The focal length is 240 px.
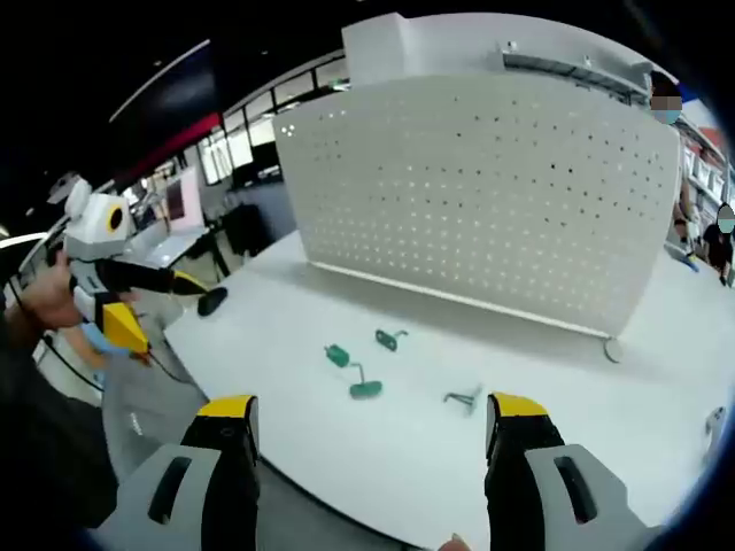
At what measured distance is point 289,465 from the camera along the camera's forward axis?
0.728ft

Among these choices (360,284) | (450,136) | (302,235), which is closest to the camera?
(450,136)

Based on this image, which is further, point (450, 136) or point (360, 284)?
point (360, 284)

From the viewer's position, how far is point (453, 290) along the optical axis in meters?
0.421

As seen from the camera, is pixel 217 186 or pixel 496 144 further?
pixel 217 186

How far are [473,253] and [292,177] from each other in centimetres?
38.9

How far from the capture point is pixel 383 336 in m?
0.364

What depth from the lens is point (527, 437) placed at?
0.062 metres

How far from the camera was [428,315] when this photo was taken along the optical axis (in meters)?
0.408

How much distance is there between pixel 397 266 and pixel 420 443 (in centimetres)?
31.3

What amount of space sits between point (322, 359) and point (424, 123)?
38.0cm

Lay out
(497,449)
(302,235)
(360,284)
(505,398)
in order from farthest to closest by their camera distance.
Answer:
(302,235) > (360,284) > (505,398) > (497,449)

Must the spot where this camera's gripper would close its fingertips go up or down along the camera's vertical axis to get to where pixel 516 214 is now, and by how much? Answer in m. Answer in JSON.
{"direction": "up", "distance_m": 0.153}

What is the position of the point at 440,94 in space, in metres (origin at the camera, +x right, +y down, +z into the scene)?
(0.090, -0.250, 0.240)

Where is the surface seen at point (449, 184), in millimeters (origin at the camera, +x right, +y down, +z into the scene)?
(111, -143, 316)

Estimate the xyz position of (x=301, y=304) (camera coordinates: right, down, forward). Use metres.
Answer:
(-0.143, 0.042, 0.478)

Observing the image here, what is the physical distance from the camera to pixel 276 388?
1.050 feet

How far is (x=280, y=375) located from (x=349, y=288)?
229 mm

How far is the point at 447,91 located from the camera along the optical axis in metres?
0.232

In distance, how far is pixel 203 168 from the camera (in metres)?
4.219

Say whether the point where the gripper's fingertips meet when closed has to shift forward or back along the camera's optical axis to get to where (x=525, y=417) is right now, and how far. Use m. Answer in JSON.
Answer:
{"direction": "back", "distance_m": 0.053}

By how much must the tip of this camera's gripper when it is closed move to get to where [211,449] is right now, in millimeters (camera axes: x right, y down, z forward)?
(-66, 1, -73)

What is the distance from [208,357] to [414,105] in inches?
21.69

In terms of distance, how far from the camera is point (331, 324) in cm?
42.1

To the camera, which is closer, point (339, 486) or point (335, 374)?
point (339, 486)

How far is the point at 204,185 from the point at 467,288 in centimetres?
599.1

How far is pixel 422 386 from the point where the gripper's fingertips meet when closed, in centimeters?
19.9
